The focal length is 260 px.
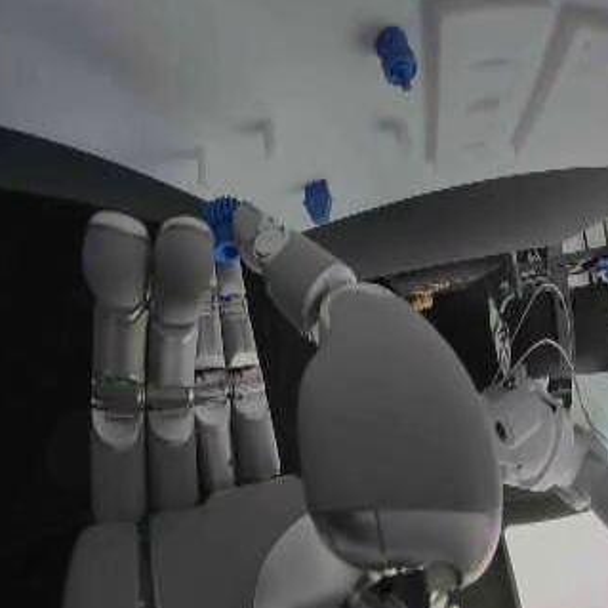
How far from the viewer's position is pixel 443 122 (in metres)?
0.124

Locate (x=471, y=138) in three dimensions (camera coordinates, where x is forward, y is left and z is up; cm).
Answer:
(13.6, -10.8, 8.6)

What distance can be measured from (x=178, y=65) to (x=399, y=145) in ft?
0.436

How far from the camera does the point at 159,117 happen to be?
10.0cm

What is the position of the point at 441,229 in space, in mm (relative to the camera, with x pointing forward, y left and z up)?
(332, -193, 85)

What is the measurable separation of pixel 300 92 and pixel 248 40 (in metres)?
0.035

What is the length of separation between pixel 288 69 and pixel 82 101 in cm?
9.1

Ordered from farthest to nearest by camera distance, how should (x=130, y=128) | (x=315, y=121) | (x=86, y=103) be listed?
(x=315, y=121)
(x=130, y=128)
(x=86, y=103)

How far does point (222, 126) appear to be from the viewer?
11.9cm

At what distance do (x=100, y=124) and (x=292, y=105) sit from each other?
0.095 m

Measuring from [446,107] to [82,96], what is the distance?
172 mm

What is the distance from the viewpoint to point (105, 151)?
0.346ft

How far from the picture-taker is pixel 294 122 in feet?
0.417

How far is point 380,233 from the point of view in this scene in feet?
1.099

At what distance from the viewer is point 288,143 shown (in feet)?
0.467

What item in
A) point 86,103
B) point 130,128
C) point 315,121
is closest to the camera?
point 86,103

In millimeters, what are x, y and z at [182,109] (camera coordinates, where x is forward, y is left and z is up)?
(101, 55, 75)

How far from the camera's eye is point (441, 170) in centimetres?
18.1

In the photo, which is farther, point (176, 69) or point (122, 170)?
point (122, 170)

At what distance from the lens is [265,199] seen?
202 mm

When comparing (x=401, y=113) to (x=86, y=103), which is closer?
(x=86, y=103)

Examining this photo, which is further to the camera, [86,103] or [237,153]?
[237,153]
